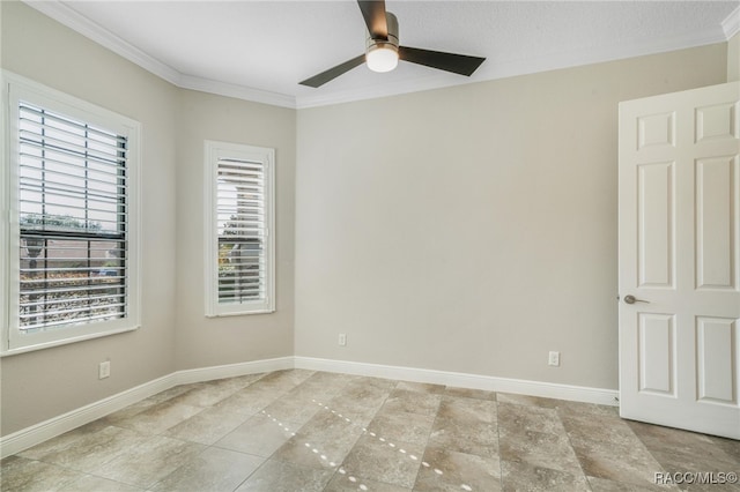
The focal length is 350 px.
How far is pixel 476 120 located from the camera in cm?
326

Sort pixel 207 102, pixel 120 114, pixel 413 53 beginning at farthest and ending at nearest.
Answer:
pixel 207 102 > pixel 120 114 > pixel 413 53

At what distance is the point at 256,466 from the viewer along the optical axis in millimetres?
2096

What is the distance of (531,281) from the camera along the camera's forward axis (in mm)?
3113

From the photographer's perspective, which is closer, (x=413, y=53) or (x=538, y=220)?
(x=413, y=53)

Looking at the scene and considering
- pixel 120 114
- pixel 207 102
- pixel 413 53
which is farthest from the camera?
pixel 207 102

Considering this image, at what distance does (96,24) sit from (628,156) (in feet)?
13.6

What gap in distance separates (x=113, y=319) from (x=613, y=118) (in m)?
4.43

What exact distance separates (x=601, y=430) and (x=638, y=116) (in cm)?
234

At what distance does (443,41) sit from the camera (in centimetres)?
277

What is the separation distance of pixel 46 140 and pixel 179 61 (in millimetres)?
1312

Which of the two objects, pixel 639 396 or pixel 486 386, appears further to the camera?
pixel 486 386

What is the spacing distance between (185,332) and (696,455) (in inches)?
162

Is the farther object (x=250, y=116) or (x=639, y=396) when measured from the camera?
(x=250, y=116)

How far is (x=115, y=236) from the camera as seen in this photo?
2.85m

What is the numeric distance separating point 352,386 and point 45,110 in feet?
10.5

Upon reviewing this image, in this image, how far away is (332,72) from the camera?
2494 mm

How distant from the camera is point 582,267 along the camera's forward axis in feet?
9.77

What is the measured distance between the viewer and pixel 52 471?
2.04 metres

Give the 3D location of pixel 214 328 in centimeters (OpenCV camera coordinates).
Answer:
(-158, 84, 355)

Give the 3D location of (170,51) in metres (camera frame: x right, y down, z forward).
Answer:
(-1.70, -1.66, 2.98)

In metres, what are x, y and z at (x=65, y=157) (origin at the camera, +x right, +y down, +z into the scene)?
(-2.17, -0.63, 2.48)

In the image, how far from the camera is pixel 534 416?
271 centimetres
